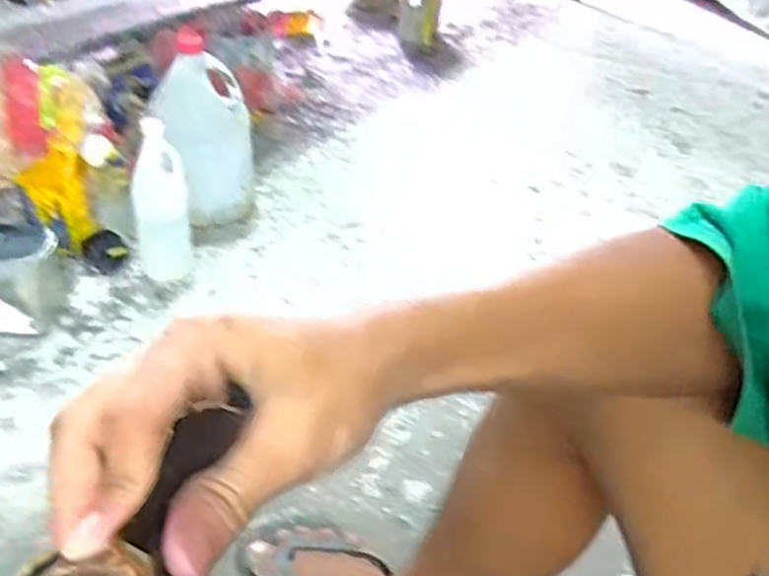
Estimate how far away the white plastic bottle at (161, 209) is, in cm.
116.5
